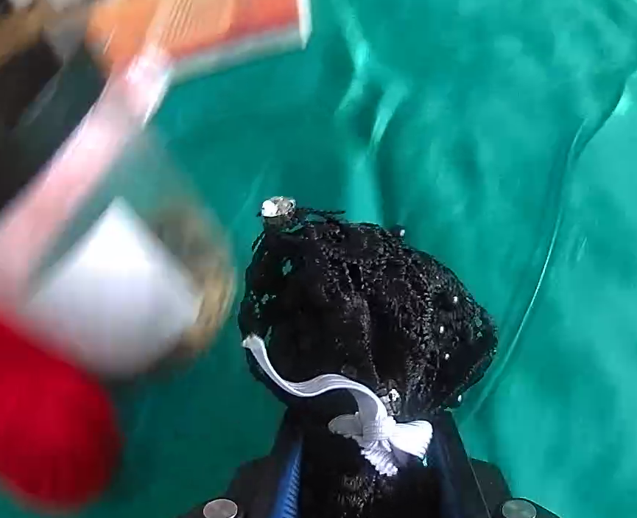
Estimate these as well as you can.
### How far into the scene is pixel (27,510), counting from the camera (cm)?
15.3 centimetres

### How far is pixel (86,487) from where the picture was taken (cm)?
13.1 centimetres

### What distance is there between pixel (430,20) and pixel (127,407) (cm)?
29.3 centimetres

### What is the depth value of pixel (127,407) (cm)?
17.0 centimetres

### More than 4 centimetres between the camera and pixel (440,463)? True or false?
true

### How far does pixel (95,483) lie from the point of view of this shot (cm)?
13.5 centimetres

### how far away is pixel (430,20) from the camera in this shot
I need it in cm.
27.7 centimetres

